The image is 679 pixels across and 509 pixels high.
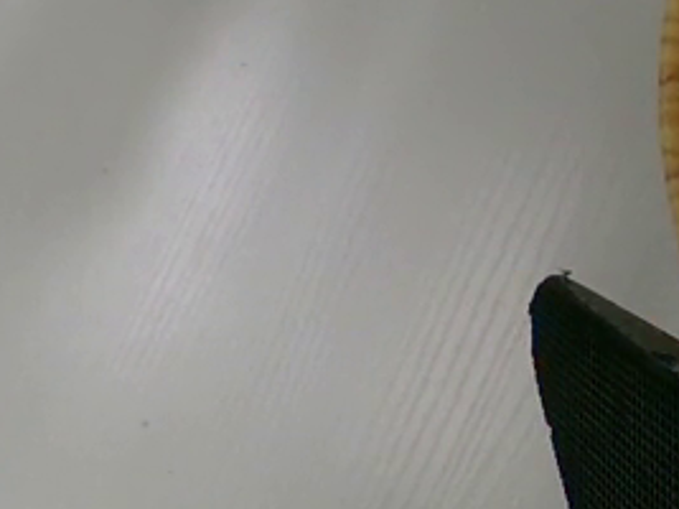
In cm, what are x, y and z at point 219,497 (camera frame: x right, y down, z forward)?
(-4.7, 9.4, 39.6)

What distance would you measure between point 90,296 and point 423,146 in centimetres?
15.6

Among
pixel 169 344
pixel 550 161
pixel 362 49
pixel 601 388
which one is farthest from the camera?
pixel 169 344

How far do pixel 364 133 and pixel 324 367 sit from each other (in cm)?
8.8

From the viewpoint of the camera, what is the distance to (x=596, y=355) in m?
0.128

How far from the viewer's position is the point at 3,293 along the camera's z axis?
1.424 ft

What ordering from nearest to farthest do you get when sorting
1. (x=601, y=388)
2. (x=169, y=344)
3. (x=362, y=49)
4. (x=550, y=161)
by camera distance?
(x=601, y=388) → (x=550, y=161) → (x=362, y=49) → (x=169, y=344)

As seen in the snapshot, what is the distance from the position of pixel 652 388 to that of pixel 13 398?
37.0cm

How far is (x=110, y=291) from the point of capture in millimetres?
412

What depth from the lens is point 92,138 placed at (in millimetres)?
414

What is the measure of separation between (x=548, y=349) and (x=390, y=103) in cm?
22.8

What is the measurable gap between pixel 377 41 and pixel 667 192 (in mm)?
114

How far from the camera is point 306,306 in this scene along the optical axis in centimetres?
38.0

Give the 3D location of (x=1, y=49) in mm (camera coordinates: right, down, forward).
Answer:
(-152, -92, 432)

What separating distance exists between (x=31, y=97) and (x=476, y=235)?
0.205 meters

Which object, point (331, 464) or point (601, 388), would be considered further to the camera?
point (331, 464)

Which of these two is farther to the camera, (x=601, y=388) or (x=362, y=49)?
(x=362, y=49)

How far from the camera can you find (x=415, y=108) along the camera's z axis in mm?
362

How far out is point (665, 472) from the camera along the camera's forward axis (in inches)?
4.29

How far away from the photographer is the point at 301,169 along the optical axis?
14.94 inches

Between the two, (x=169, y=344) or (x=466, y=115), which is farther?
(x=169, y=344)

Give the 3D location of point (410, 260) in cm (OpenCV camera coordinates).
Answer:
(2.5, 0.2, 36.5)

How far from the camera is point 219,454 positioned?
0.395 m
